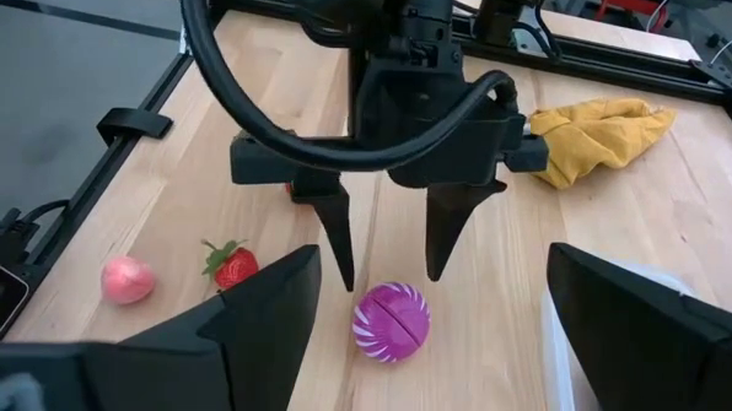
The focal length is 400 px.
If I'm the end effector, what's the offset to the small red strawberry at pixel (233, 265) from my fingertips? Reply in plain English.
About 0.126 m to the left, 0.094 m down and 0.152 m forward.
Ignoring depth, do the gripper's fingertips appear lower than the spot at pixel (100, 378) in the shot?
No.
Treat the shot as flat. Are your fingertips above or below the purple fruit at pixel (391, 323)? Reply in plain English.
In the shot, the fingertips are above the purple fruit at pixel (391, 323).
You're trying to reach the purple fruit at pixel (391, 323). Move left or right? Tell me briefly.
Left, that's it.
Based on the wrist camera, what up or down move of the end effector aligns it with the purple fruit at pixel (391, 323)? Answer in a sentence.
Offset is 0.120 m down.
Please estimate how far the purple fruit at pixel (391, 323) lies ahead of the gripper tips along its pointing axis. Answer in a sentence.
I'd say 0.122 m.
